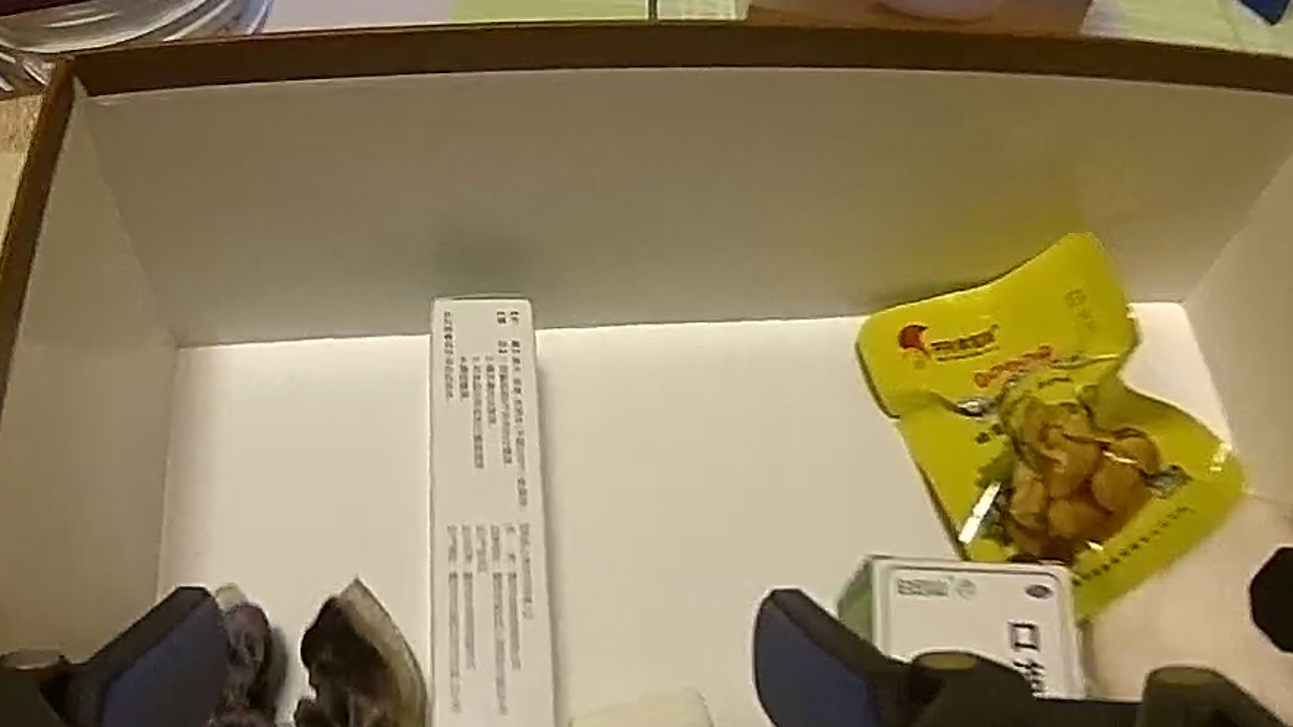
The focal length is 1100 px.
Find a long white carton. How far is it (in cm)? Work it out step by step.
Position in the image: (496, 572)
Opposite edges: (428, 561), (548, 556)
Span in the image = √((548 - 428)² + (561 - 556)²) = 120 px
Physical span ≈ 2.5 cm
Distance = focal length × physical span / span in the image = 1100 × 2.5 / 120 = 22.9 cm
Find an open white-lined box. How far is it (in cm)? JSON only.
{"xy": [112, 235], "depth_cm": 23.2}
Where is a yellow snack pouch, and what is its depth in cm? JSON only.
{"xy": [1050, 425], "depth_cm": 25.7}
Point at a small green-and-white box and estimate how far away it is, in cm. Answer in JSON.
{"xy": [977, 616], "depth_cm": 23.2}
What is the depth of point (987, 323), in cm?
28.8
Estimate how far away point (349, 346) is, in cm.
29.4
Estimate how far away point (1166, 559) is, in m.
0.24
